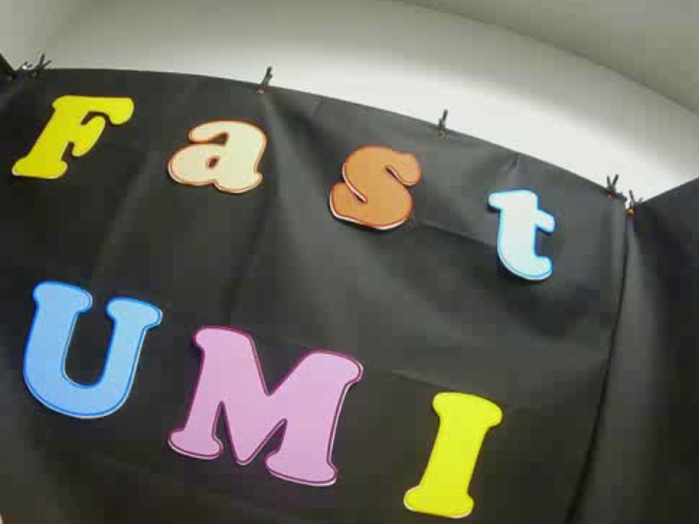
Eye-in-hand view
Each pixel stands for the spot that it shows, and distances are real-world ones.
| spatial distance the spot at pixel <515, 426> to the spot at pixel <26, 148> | 164 centimetres |
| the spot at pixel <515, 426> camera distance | 100 centimetres |
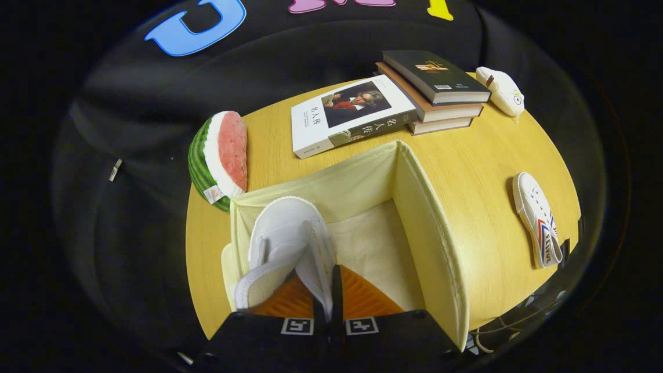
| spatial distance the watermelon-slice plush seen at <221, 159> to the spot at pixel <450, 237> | 45 centimetres |
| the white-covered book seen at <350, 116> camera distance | 36 centimetres |
